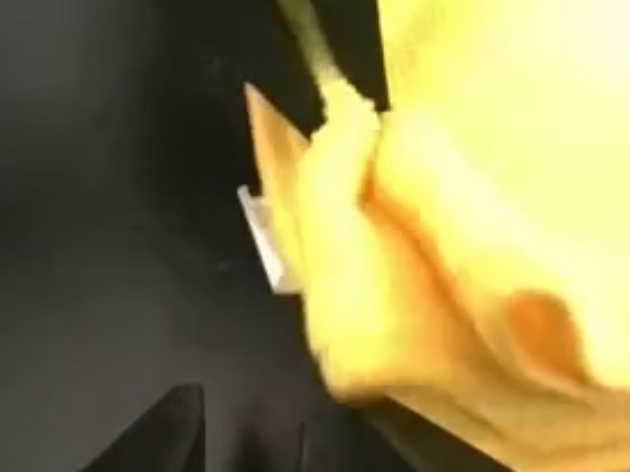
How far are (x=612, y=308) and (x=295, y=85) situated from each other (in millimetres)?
52

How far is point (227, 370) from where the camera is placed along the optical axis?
131mm

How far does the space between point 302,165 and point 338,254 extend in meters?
0.02

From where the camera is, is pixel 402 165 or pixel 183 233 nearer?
pixel 402 165

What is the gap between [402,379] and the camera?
0.318 ft

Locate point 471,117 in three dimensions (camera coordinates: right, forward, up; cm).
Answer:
(2.2, 11.5, 1.7)

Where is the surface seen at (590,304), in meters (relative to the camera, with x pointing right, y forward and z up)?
(0.034, 0.098, -0.009)

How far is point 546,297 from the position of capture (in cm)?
9.6

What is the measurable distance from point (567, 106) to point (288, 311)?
2.19 inches

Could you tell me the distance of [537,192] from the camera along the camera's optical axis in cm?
10.9

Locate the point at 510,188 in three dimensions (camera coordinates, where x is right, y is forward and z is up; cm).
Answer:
(2.7, 10.9, 0.6)

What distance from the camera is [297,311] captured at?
13.4cm

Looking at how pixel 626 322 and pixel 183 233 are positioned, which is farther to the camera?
pixel 183 233

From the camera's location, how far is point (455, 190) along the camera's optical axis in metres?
0.10

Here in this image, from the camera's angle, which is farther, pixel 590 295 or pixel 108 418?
pixel 108 418

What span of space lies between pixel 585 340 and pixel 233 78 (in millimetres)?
89

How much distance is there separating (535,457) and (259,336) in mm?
50

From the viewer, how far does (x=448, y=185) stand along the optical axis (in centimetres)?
10.6

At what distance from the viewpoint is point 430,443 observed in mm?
84

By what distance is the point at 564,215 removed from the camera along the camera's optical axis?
0.11 m
